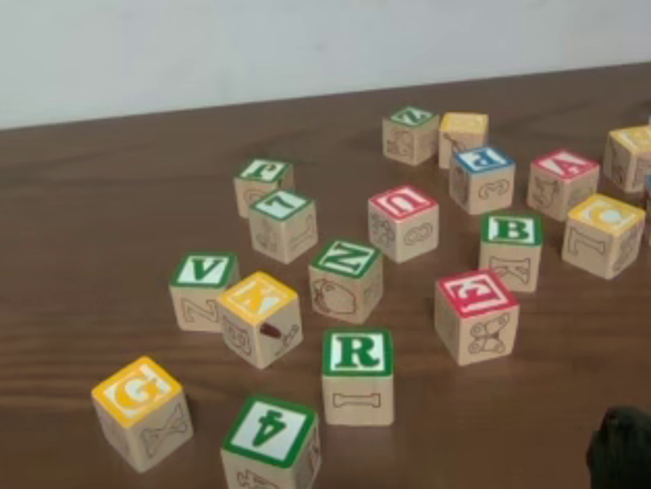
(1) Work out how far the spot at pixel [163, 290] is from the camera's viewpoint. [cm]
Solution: 39.0 cm
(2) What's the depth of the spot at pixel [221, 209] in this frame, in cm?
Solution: 46.1 cm
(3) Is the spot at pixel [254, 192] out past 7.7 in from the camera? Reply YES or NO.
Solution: YES
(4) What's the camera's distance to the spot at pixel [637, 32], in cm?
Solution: 60.1 cm
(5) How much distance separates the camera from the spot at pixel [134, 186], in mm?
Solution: 495 mm
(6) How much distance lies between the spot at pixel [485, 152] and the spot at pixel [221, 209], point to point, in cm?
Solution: 17.8 cm
